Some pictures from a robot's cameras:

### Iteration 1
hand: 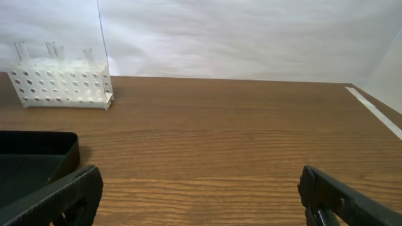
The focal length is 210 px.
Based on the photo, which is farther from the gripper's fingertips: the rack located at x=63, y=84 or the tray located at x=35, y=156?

the rack


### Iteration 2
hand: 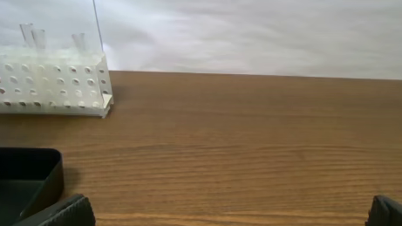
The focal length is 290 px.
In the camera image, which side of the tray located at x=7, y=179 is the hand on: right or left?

right


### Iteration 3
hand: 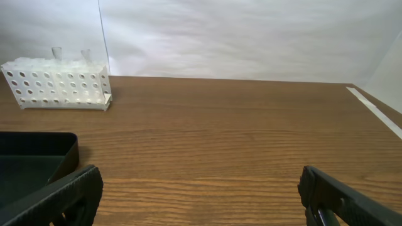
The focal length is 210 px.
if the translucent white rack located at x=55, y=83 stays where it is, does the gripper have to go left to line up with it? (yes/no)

yes

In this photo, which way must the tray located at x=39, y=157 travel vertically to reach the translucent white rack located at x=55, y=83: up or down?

up

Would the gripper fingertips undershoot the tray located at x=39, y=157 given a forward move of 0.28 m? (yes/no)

no

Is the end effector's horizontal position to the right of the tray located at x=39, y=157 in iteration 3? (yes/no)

yes

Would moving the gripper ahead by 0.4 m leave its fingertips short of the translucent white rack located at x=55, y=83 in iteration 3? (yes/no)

no

